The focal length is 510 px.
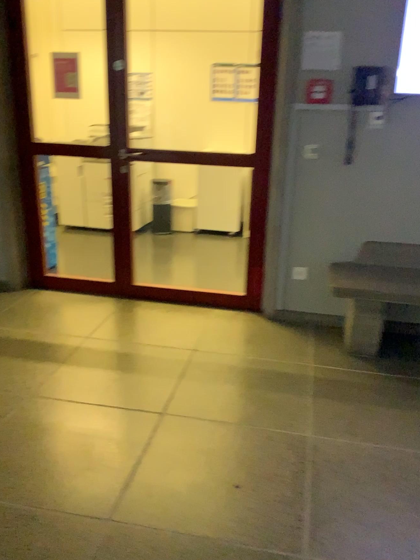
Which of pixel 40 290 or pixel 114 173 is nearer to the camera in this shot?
pixel 114 173

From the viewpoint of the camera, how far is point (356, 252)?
330 centimetres

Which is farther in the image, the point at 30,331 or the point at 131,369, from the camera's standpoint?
the point at 30,331

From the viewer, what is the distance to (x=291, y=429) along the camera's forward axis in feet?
7.65

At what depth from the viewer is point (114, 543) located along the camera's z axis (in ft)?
5.57

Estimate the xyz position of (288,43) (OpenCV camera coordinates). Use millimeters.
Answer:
(473, -1412, 3037)

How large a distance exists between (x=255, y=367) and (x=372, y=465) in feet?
3.02

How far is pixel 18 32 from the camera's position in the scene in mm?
3438

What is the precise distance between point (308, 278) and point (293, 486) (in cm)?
170

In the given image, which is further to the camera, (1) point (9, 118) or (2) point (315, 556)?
(1) point (9, 118)

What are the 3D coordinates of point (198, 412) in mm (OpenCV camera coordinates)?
(-57, 638, 2446)

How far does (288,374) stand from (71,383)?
3.85 ft

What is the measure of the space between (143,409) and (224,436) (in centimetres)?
43

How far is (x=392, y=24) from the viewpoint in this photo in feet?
9.36

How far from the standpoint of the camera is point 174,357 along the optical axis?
297cm

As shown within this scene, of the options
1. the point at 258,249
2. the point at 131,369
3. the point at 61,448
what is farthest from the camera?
the point at 258,249

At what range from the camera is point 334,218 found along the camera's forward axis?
10.7 ft

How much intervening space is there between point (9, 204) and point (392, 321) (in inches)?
112

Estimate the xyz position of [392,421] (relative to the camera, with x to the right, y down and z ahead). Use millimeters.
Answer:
(870, 679, 2416)

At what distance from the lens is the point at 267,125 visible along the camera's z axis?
10.8ft

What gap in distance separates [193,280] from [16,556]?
2.46 meters

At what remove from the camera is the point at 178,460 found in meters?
2.11

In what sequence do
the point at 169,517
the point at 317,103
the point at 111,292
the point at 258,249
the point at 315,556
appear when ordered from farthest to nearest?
the point at 111,292 → the point at 258,249 → the point at 317,103 → the point at 169,517 → the point at 315,556
